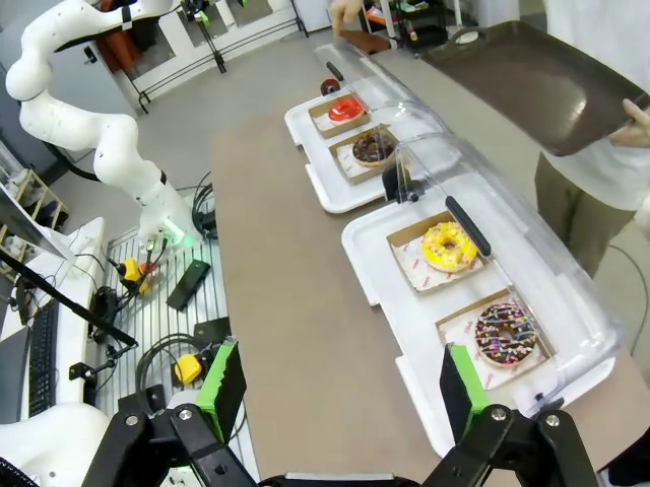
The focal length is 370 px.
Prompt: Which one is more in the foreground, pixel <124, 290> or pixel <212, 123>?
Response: pixel <124, 290>

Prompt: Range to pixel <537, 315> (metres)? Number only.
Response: 0.463

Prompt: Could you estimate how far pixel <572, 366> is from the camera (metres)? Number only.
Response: 0.404

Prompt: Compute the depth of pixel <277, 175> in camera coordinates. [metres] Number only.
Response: 0.873

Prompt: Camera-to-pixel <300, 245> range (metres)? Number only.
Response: 0.725

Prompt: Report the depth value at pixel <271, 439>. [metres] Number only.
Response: 0.513

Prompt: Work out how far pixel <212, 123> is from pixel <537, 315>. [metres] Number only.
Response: 2.934

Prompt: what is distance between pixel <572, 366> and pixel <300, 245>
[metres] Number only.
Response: 0.530

